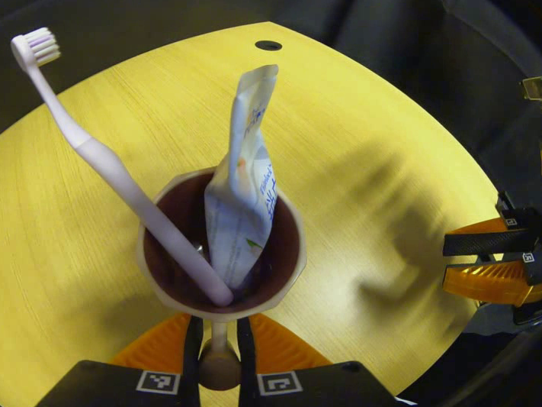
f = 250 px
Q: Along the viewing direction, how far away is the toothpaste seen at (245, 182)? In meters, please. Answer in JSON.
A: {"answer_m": 0.093}
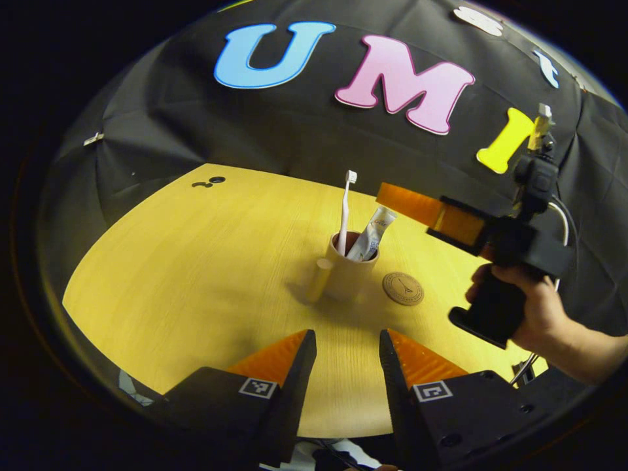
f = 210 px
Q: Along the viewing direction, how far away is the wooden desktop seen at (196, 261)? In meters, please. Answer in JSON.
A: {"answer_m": 0.334}
